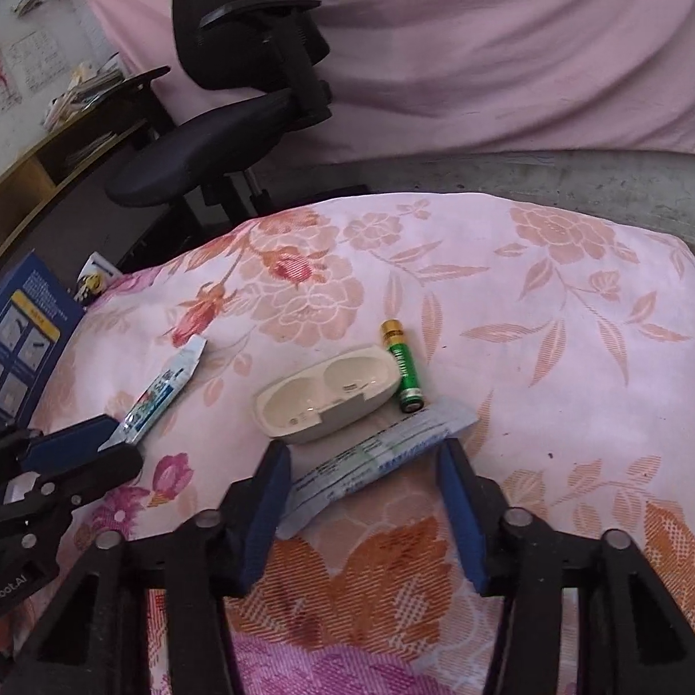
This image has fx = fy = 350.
Q: Tapping the sachet at (166, 389) on its left side as the camera sees it: will that move the sachet at (166, 389) away from the flat grey-white wrapper?
A: no
Q: Leave the rightmost of the two items and take the other. Which one gets taken, the flat grey-white wrapper or the sachet at (166, 389)?
A: the sachet
